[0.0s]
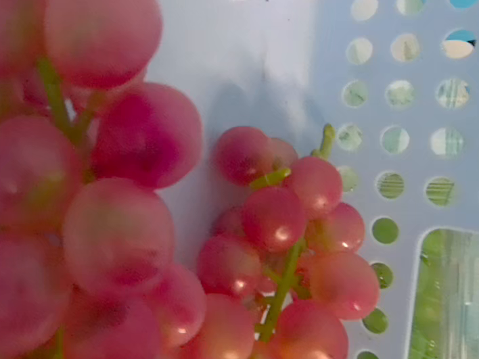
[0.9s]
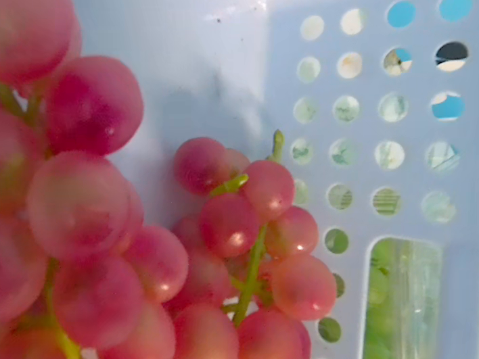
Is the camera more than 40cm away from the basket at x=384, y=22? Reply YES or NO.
NO

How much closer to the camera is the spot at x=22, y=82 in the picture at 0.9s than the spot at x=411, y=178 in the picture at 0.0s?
11.5cm

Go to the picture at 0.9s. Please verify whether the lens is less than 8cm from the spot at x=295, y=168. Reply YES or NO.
NO

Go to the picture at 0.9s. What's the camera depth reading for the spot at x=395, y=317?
18.0cm

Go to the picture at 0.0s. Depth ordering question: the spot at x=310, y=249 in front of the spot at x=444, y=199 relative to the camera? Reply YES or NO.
YES

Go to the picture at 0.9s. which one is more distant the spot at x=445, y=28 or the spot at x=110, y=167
the spot at x=445, y=28

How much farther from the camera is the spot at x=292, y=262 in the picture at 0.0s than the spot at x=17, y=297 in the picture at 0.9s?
7.5cm

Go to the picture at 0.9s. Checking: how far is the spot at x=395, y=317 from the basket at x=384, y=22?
9.8cm

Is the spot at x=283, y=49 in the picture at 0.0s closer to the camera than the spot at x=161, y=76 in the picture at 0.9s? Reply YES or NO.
NO

